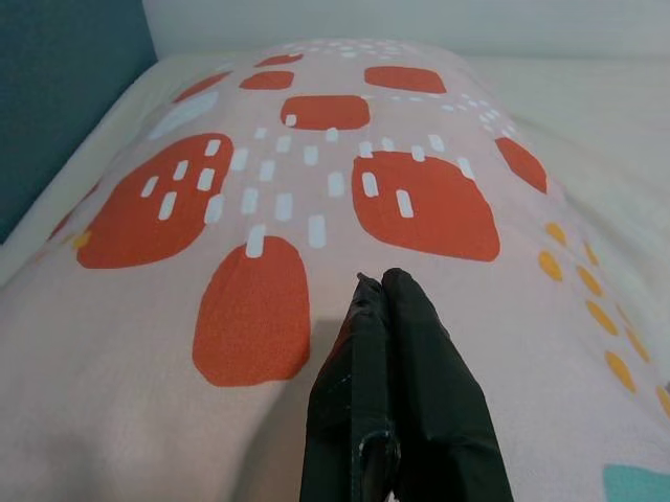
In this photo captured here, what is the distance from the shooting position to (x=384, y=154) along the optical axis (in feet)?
0.655

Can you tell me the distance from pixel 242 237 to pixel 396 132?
0.103 m

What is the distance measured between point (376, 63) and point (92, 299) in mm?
256

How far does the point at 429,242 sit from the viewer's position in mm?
160

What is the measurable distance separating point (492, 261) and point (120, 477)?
13.5 cm

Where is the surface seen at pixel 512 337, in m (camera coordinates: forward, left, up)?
(0.137, -0.056, -0.028)

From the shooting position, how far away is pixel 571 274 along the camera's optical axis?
0.180 meters

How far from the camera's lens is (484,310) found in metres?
0.143

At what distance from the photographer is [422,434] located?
60 mm

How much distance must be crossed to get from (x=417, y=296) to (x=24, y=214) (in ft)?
1.653

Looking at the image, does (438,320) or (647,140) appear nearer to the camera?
(438,320)

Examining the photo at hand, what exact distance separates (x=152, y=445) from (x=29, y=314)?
0.259 ft

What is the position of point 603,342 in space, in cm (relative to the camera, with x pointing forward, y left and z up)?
(15.3, -9.5, -3.4)

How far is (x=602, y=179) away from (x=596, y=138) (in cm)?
11.0

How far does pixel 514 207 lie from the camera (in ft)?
0.638

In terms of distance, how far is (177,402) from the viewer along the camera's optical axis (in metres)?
0.119

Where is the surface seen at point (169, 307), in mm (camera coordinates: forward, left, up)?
(144, 57, -20)

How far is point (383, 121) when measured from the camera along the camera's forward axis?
225mm

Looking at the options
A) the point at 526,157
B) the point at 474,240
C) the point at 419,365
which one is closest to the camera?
the point at 419,365

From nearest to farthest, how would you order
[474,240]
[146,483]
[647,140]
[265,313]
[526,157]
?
[146,483] → [265,313] → [474,240] → [526,157] → [647,140]

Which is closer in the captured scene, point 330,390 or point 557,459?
point 330,390

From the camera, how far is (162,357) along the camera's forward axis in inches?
5.17
